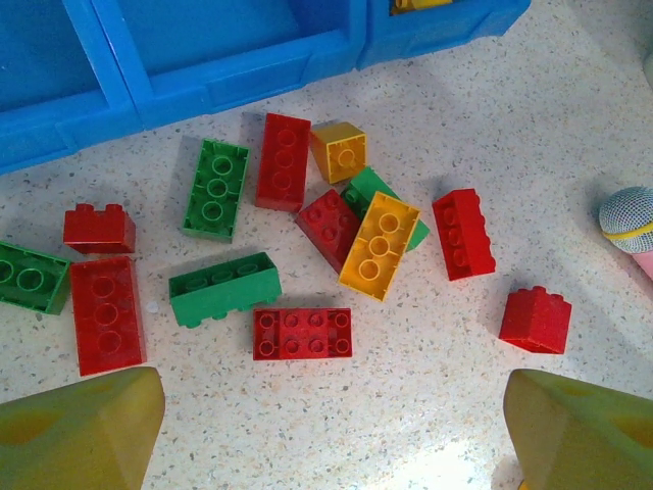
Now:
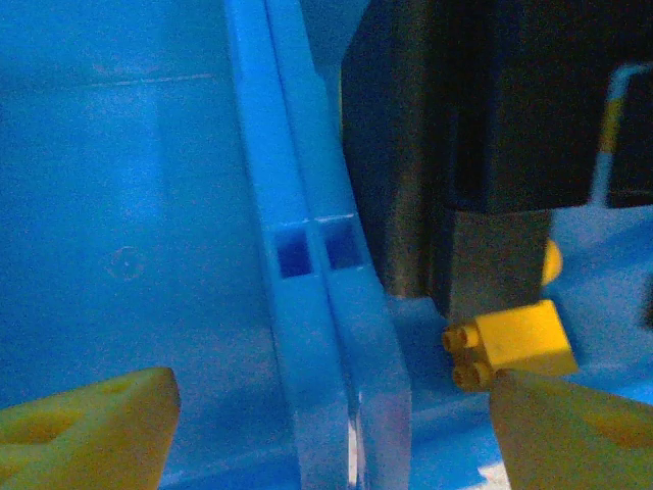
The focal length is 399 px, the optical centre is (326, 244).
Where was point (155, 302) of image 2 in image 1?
[182, 19]
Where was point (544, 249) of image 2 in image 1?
moved
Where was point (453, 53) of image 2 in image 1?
out of view
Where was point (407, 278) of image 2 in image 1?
moved
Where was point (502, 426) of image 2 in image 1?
on the gripper
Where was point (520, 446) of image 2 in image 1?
on the gripper
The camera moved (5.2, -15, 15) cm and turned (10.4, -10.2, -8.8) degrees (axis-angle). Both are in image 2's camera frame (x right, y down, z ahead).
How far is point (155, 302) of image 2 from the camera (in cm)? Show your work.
Match in image 1: (182, 19)
Lens distortion: small
Without the rotation = (182, 19) rotated by (-10.4, 10.2, 8.8) degrees = (292, 101)
Disparity in y = 101 − 302 = -201 px
Pixels from centre = 101 − 244 = -143 px
Depth = (focal length × move down − pixels from centre × move ahead) / disparity = (399 × (-15) − (-143) × 15) / (-201) = (-5985 − (-2145)) / (-201) = -3840 / (-201) = 19.1 cm
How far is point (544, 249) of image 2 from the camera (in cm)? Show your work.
Match in image 1: it moved, so can't triangulate
Estimated depth ≈ 7.1 cm
